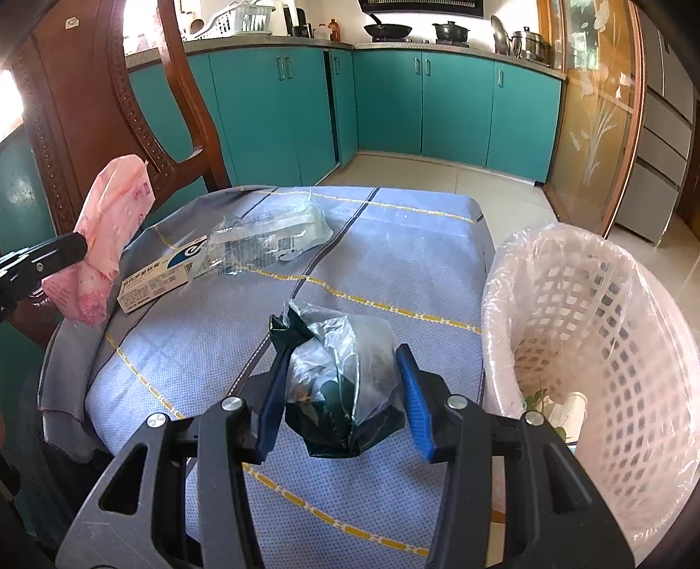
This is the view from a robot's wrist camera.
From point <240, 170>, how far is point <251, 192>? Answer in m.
About 0.487 m, straight-line.
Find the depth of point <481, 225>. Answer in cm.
Roughly 30.4 cm from the viewpoint.
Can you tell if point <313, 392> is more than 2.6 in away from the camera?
yep
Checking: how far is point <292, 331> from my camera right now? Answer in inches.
The depth is 4.7 in.
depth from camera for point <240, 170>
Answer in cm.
79.8 cm.
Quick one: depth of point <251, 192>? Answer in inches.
Maybe 16.3 in.
